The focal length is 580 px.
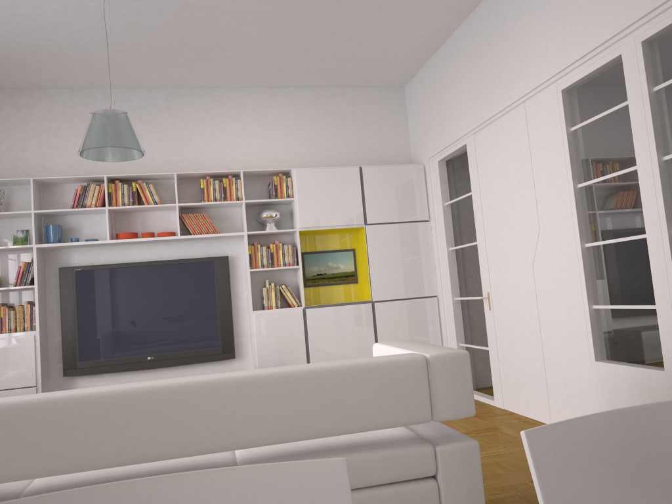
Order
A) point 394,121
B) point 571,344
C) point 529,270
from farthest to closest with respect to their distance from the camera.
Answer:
point 394,121 > point 529,270 > point 571,344

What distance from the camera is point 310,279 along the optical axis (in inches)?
250

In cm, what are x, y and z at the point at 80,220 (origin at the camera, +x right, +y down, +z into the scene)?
(-260, -20, 593)

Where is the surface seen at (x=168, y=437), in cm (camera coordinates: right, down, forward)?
(-58, 69, 203)

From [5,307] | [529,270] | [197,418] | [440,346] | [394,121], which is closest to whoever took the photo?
[197,418]

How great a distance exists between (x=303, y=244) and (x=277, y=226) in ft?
1.14

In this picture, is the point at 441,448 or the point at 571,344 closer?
the point at 441,448

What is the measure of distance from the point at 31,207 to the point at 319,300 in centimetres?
301

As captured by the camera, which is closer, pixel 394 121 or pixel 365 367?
pixel 365 367

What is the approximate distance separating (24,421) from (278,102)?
16.9 ft

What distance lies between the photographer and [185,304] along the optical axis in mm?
5978

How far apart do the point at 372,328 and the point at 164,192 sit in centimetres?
262

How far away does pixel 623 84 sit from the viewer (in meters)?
3.48

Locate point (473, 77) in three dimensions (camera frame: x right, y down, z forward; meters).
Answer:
(1.24, -1.46, 5.23)

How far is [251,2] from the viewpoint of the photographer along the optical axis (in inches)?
184

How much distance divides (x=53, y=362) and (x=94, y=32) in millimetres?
3156

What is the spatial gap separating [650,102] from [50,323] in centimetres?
546

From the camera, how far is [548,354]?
4351 mm

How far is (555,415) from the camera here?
14.1 feet

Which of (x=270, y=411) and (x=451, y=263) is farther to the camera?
(x=451, y=263)

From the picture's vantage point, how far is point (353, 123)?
22.2ft

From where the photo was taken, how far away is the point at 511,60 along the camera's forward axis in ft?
15.1

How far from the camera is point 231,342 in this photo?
6.03 meters
